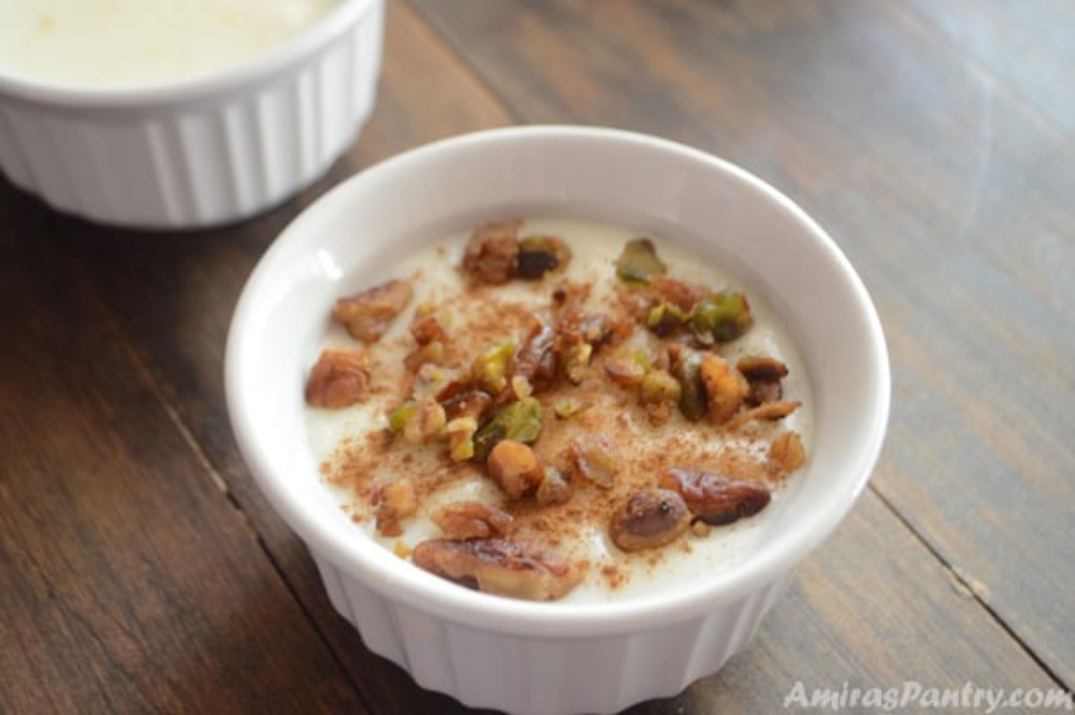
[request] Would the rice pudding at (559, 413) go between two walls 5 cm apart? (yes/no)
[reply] no
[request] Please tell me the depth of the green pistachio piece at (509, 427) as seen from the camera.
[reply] About 29.5 cm from the camera.
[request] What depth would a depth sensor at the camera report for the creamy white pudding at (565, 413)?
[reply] 29.9 cm, roughly.
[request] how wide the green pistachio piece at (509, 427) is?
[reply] Best guess: 0.6 cm.
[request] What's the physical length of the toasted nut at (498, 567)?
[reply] 2.3 cm, roughly.
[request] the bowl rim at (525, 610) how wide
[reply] I'd estimate 8.4 cm.
